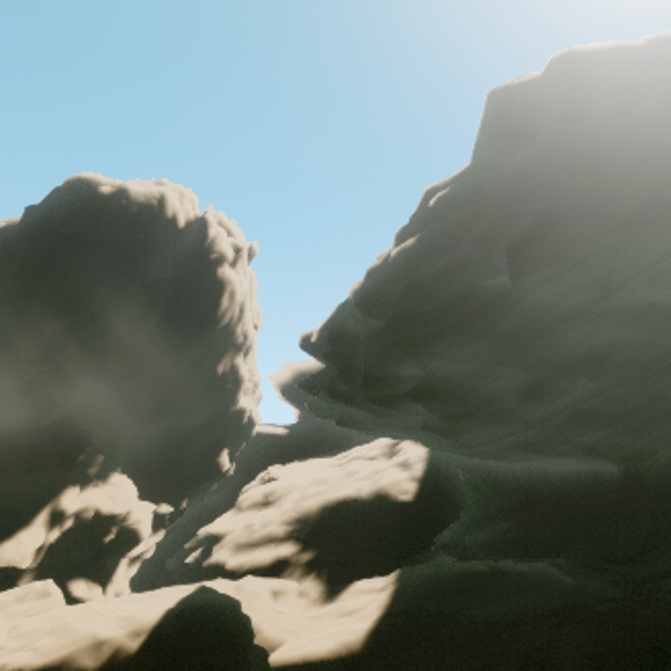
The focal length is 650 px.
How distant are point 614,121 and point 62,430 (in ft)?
106

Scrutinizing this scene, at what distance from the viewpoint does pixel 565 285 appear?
13248 mm

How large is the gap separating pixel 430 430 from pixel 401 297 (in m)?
5.08

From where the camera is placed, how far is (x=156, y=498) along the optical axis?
44.8 meters

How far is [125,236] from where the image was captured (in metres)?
42.5

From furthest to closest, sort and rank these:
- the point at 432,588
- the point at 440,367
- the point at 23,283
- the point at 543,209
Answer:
the point at 23,283, the point at 432,588, the point at 440,367, the point at 543,209

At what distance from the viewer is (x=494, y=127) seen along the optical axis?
1501 centimetres

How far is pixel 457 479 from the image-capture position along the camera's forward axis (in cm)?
3680

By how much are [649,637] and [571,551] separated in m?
4.12

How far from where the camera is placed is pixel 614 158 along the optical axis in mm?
12049

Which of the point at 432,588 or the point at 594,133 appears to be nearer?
the point at 594,133

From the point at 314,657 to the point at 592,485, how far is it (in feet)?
43.3

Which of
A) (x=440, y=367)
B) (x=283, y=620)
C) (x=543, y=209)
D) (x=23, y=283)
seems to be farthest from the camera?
(x=23, y=283)

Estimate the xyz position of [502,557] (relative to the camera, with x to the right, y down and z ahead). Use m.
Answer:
(5.94, 7.91, 21.98)

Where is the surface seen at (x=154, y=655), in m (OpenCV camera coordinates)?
(-3.54, 6.32, 12.49)

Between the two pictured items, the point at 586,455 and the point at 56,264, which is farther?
the point at 56,264

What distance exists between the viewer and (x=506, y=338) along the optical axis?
45.2ft

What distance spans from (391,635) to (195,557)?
65.8 ft

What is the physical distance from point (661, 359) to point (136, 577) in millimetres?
59017

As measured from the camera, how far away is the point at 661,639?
2018 cm

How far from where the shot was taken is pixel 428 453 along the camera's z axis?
128 feet

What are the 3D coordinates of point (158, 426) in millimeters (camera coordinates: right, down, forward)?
(-12768, 6925, 48782)
